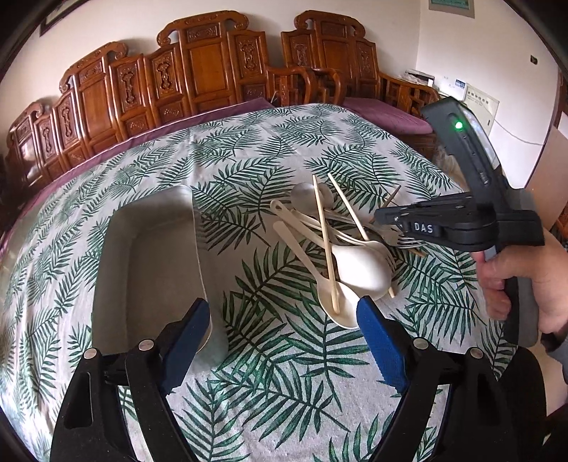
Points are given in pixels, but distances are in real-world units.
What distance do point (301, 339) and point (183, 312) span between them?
122 mm

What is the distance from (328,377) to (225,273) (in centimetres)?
15.0

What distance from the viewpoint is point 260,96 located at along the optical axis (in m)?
1.072

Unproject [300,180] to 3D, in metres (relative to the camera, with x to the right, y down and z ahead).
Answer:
(0.027, -0.097, 0.337)

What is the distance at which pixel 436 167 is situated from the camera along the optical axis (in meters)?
0.389

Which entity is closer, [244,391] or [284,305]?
[244,391]

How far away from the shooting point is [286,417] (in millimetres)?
138

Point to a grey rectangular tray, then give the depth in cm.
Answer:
(153, 267), 23.4 cm

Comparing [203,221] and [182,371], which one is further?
[203,221]

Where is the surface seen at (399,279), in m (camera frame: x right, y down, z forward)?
(0.130, 0.043, 0.219)

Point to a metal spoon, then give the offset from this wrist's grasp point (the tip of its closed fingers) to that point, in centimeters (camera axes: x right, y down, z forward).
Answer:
[305,195], offset (2.9, -9.4, 14.4)

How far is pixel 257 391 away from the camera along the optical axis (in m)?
0.153

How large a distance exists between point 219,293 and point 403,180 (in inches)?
14.06

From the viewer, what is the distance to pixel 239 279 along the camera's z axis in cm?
22.7

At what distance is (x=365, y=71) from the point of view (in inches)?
43.38

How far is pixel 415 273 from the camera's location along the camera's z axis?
223 millimetres

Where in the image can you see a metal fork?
[408,242]

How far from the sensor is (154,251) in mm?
249

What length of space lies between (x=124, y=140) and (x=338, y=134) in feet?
3.936

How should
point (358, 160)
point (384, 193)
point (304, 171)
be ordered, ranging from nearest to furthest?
1. point (384, 193)
2. point (304, 171)
3. point (358, 160)
